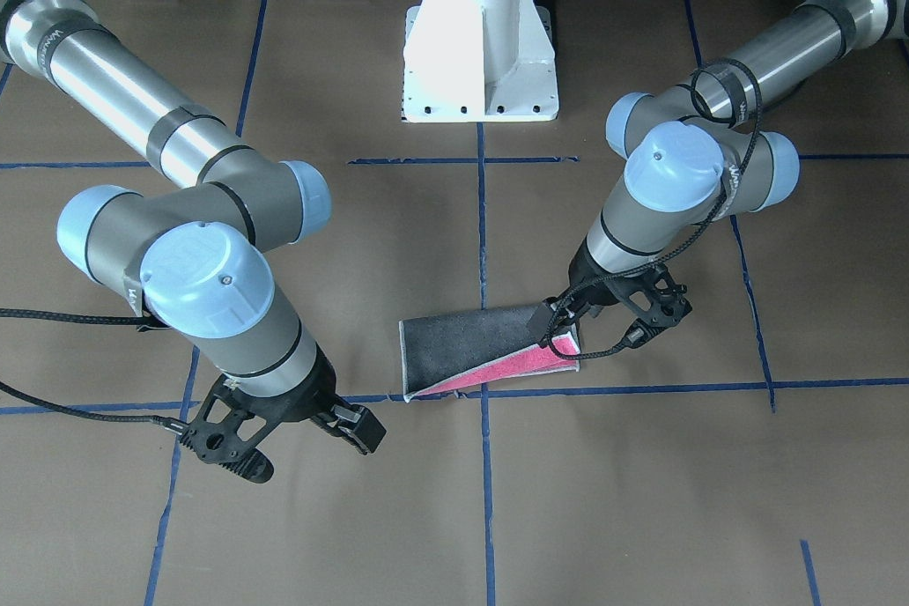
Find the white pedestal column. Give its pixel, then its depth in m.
(465, 60), 1.005 m
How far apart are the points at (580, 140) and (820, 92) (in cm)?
45.5
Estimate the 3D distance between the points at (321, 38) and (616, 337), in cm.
75.6
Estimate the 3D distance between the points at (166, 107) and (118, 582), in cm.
55.3
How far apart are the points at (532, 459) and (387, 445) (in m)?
0.192
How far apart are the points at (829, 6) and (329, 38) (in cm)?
81.3
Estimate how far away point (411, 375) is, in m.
0.828
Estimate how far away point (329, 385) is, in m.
0.572
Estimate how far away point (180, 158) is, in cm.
57.0
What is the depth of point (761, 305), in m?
0.910
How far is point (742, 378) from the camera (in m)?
0.860
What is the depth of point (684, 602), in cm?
74.0
